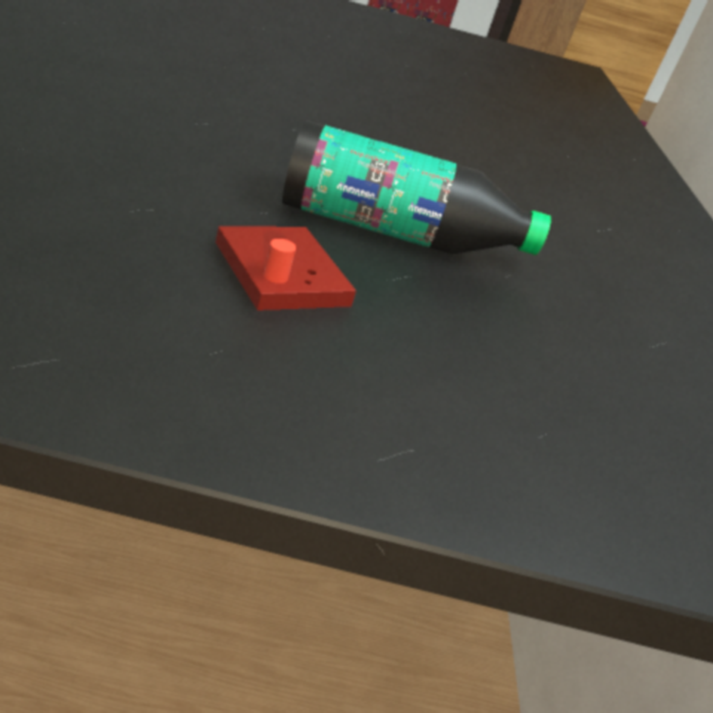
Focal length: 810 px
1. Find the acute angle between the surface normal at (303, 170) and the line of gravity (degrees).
74 deg
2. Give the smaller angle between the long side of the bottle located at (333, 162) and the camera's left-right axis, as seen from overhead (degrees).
8 deg
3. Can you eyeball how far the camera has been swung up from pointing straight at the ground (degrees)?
57 deg
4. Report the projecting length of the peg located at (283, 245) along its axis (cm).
2 centimetres
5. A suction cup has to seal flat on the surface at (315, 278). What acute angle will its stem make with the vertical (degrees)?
4 deg
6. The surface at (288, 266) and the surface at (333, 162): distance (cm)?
12 centimetres
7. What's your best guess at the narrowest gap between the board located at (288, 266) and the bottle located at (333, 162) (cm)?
3 centimetres
